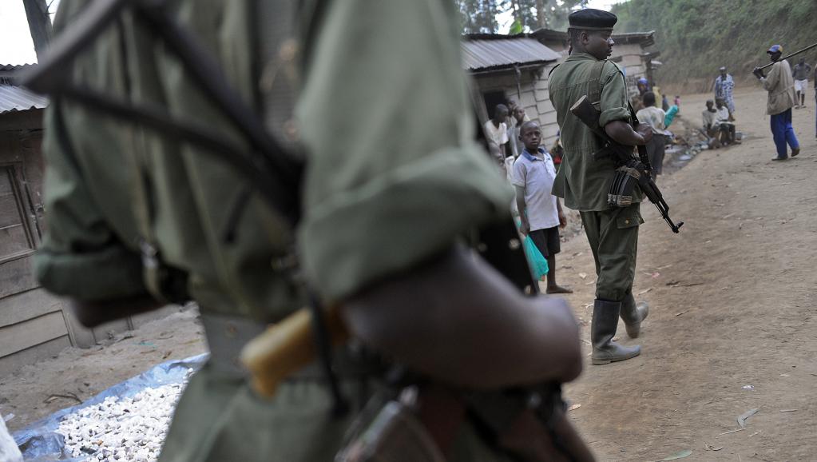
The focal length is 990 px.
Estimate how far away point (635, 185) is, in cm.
486.8
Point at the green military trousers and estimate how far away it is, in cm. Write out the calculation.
Location: (613, 248)
Opposite edges: (613, 209), (613, 300)
Size in the image = 300 − 209 = 91 px
Actual size ≈ 46.3 cm
Depth = focal length × actual size / size in the image = 990 × 46.3 / 91 = 503.7 cm
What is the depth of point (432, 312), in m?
2.17
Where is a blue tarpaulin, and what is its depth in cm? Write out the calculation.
Location: (55, 443)
Opposite edges: (21, 452), (205, 353)
Size in the image = √((205 − 21)² + (452 − 353)²) = 209 px
Actual size ≈ 100.6 cm
Depth = focal length × actual size / size in the image = 990 × 100.6 / 209 = 476.5 cm
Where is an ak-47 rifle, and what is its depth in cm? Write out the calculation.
Location: (626, 165)
Opposite edges: (578, 100), (675, 232)
Size in the image = √((675 − 578)² + (232 − 100)²) = 164 px
Actual size ≈ 80.9 cm
Depth = focal length × actual size / size in the image = 990 × 80.9 / 164 = 488.4 cm
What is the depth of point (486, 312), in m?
2.20
